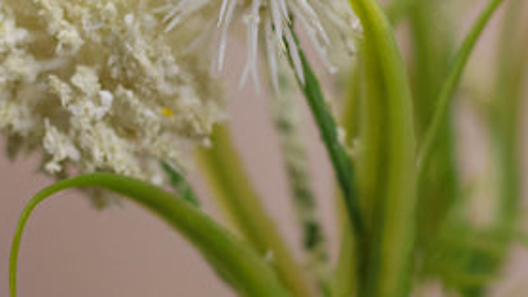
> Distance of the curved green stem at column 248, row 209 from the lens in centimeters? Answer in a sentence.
The distance between the lens and the curved green stem at column 248, row 209 is 27.4 centimeters.
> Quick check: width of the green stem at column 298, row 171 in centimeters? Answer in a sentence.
The breadth of the green stem at column 298, row 171 is about 0.3 centimeters.
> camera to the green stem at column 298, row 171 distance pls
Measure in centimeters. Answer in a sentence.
The green stem at column 298, row 171 appears at a camera distance of 27.7 centimeters.
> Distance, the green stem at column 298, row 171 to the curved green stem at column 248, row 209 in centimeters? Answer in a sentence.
The distance of the green stem at column 298, row 171 from the curved green stem at column 248, row 209 is about 1.0 centimeters.
